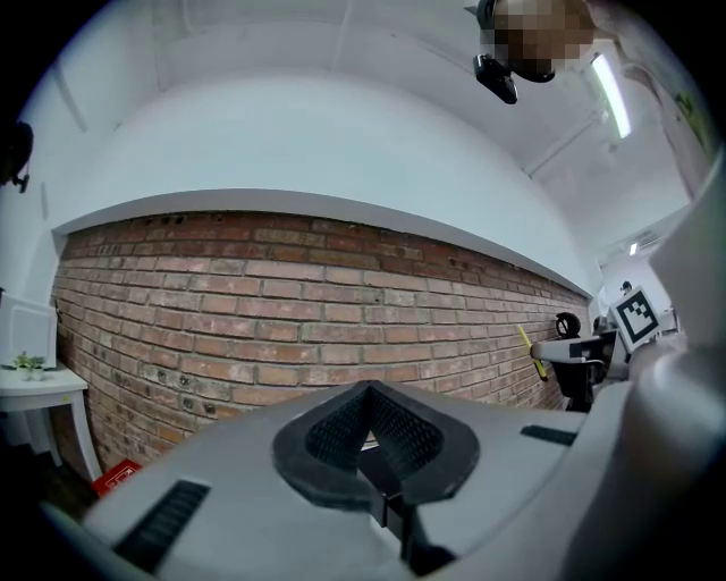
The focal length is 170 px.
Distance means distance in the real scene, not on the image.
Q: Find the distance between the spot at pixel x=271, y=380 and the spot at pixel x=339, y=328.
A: roughly 23.3cm
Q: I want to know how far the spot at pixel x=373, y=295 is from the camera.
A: roughly 52.9cm
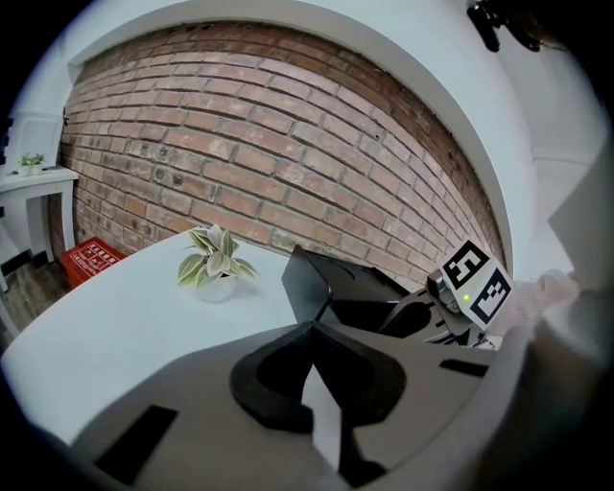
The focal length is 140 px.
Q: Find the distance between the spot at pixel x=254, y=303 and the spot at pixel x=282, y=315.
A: roughly 4.5cm
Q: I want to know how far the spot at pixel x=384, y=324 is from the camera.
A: roughly 19.8cm
